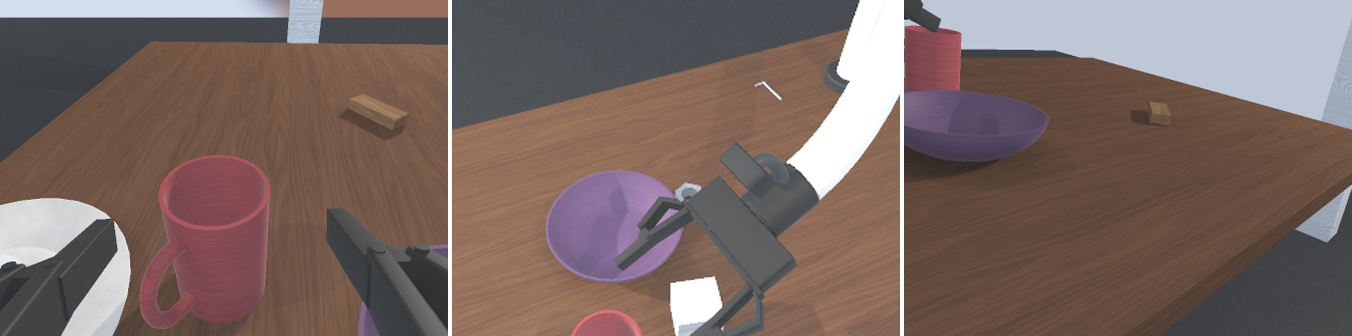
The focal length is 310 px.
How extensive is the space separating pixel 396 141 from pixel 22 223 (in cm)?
45.6

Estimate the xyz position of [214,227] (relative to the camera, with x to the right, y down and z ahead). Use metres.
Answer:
(-0.005, 0.034, 0.180)

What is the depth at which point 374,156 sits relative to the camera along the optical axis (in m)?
0.396

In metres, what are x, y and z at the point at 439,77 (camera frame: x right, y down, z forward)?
(0.418, -0.174, 0.583)

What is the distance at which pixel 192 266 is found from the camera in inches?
8.08

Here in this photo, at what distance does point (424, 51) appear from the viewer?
2.327 ft

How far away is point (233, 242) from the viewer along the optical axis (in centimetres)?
18.8

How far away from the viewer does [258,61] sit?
27.55 inches

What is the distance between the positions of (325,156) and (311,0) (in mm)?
1594

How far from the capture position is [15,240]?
1.012 ft

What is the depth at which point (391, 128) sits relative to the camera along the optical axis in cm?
44.1

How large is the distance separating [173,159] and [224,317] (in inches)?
8.75

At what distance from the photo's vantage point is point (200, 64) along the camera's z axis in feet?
2.293

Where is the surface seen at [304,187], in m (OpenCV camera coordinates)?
(0.093, 0.022, 0.357)

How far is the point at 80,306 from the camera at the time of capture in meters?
0.251
